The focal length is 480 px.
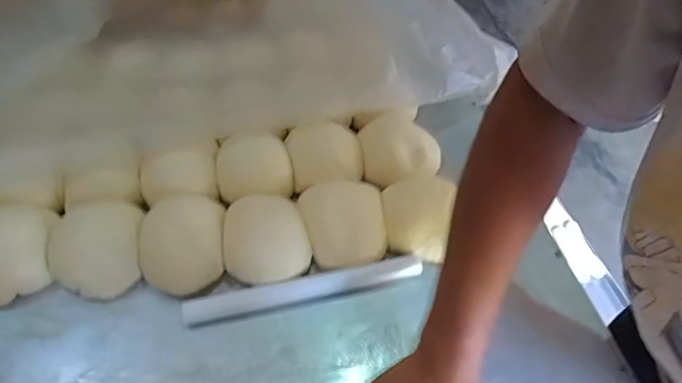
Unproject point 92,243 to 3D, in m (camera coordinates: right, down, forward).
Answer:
(-0.274, 0.057, 0.531)

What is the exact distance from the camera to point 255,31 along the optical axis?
0.784 metres

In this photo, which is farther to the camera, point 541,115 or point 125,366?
point 125,366

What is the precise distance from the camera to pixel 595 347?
48.3 cm

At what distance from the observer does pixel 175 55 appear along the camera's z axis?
2.302ft

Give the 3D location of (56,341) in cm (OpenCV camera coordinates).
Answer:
(-27.9, 14.8, 47.2)

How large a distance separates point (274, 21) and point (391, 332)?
1.806 feet

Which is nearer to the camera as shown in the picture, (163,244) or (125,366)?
(125,366)

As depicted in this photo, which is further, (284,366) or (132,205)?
(132,205)

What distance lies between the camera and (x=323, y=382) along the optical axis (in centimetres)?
46.0

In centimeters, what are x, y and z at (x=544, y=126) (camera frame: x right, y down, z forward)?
(16.3, -5.2, 38.4)

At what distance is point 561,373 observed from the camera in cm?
46.3

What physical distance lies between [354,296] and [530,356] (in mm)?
184

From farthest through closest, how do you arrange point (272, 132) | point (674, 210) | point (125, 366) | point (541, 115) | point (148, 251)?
point (272, 132)
point (148, 251)
point (125, 366)
point (541, 115)
point (674, 210)

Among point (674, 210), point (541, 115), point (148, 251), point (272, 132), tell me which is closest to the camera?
point (674, 210)

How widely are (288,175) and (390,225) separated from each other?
6.23 inches

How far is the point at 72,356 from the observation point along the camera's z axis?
46.4cm

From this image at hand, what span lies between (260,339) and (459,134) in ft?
1.357

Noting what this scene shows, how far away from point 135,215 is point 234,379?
224mm

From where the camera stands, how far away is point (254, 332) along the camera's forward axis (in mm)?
483

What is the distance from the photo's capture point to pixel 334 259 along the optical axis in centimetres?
52.6

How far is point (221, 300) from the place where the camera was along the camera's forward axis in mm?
493

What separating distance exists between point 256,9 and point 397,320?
620 mm
